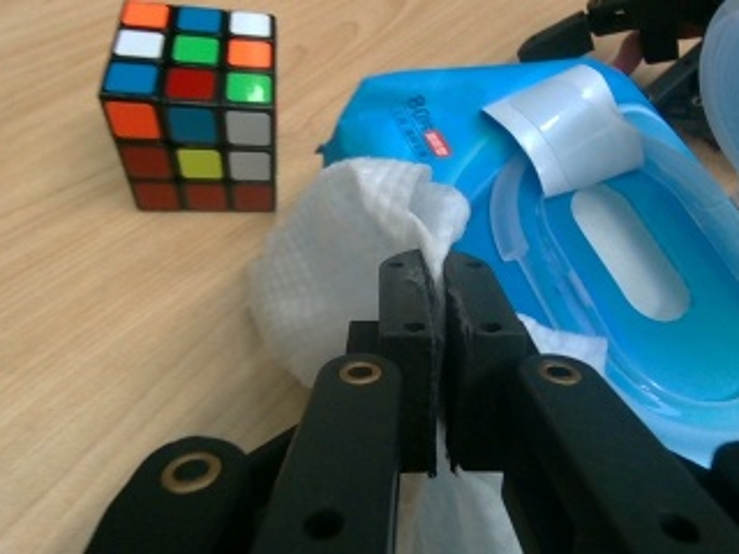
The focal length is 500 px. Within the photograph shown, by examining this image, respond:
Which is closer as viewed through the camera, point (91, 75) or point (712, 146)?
point (91, 75)

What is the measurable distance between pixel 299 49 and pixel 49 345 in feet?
0.644

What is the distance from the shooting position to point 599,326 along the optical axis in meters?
0.131

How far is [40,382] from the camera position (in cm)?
16.7

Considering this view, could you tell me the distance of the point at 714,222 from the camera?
154mm

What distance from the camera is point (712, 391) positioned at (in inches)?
5.10

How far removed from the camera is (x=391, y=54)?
29.0cm

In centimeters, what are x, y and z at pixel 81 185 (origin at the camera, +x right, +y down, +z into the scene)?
(-11.9, -3.8, 20.9)

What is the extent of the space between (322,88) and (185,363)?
16.1 centimetres

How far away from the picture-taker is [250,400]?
0.174m

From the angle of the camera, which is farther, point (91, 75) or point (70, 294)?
point (91, 75)

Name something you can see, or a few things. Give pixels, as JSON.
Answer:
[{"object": "white wipe", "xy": [345, 248]}]

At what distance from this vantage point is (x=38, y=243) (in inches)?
7.58

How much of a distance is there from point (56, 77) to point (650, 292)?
0.879 ft

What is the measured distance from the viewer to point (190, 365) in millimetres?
177

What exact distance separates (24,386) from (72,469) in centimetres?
3.3

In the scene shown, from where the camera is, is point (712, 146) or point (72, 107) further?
point (712, 146)

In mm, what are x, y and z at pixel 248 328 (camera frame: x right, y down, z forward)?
(-45, 19, 187)
